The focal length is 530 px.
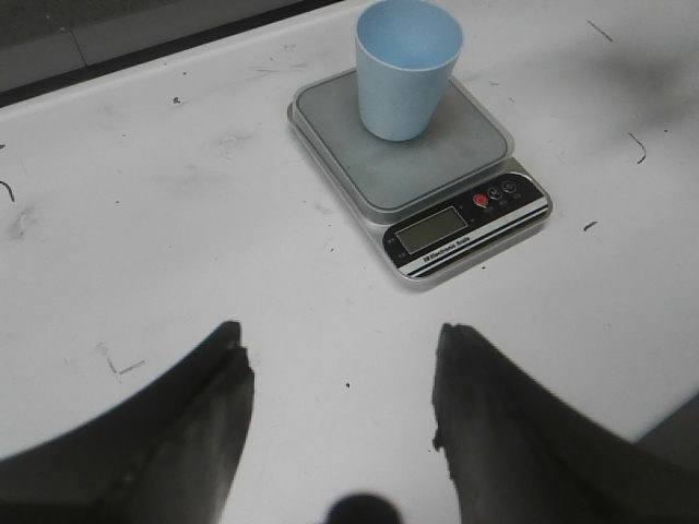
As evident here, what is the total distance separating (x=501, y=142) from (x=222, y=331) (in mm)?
370

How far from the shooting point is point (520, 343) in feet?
1.252

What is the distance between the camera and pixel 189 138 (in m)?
0.467

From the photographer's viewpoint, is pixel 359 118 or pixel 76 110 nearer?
pixel 359 118

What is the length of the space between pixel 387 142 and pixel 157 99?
21.8 cm

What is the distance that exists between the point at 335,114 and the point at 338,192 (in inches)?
2.69

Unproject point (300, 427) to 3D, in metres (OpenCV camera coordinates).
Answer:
(-0.031, 0.121, 0.342)

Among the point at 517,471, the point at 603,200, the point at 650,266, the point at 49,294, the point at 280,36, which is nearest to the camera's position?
the point at 517,471

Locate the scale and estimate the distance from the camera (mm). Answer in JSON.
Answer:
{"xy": [438, 164], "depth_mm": 420}

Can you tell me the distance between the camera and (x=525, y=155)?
479mm

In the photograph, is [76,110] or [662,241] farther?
[76,110]

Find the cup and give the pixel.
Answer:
(406, 68)

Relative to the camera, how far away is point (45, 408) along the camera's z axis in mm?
339

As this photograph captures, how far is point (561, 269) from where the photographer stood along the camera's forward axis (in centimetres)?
41.7

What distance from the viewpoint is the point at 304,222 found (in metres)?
0.427

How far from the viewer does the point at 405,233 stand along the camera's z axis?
401 millimetres

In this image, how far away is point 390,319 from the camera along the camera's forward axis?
0.386m

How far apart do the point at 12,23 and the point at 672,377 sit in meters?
0.557

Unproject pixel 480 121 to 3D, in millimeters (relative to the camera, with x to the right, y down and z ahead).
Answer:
(108, -97, 447)
